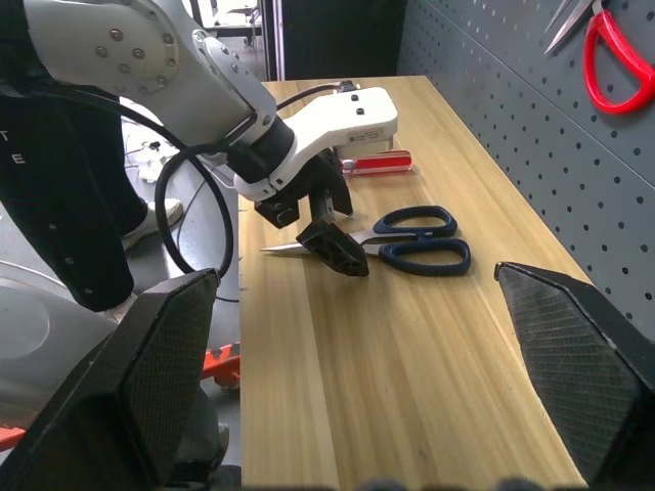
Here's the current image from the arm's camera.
Tell me the distance from the camera to pixel (579, 428). Answer in centimetres. 7.2
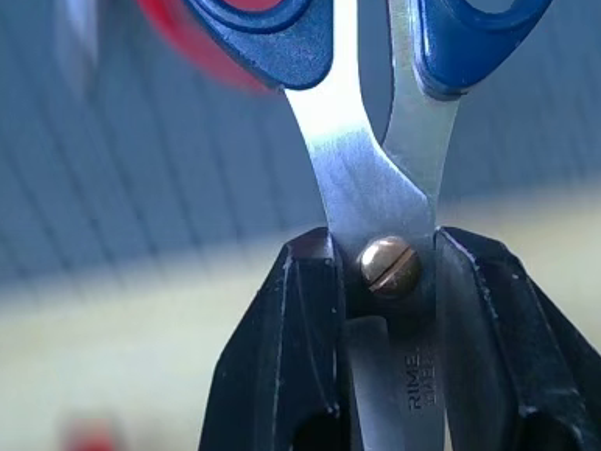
Tell me the distance from the camera to pixel (319, 377). Answer in centimetres. 6.7
